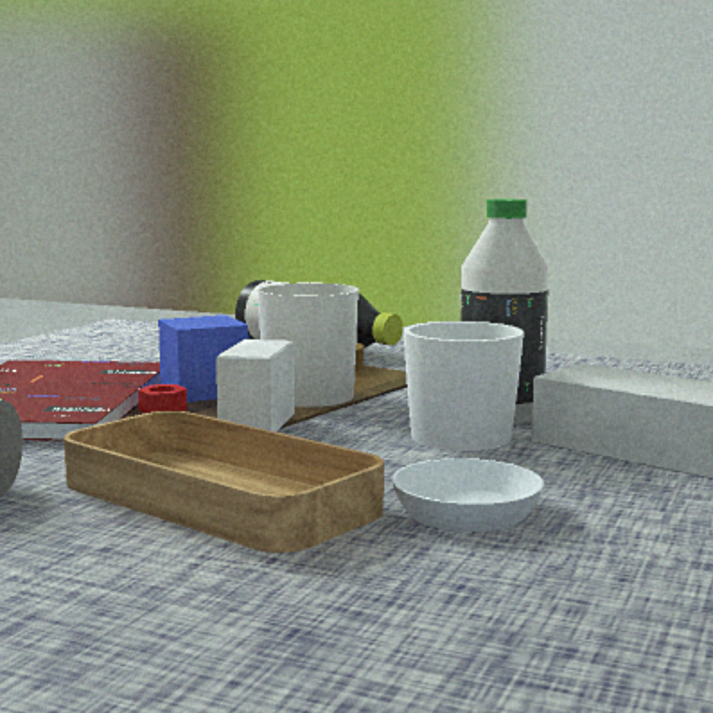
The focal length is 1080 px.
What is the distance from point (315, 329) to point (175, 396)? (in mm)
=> 118
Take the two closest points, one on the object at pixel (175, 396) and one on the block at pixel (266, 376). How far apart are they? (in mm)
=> 46
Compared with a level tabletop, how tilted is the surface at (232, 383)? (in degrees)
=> 90
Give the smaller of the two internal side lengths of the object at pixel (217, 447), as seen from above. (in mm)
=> 89
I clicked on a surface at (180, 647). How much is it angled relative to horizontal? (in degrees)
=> 0
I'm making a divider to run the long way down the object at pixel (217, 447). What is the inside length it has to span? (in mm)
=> 187
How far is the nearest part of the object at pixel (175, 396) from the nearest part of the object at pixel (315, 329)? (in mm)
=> 66
